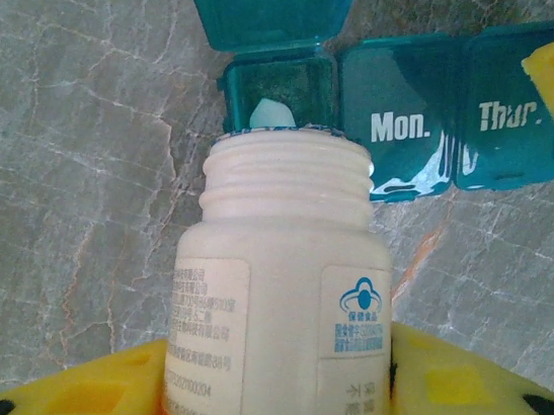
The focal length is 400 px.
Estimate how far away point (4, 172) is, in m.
0.121
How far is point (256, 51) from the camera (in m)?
0.093
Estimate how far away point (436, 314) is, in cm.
14.7
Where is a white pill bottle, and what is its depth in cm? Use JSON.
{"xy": [280, 352], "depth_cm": 6.0}
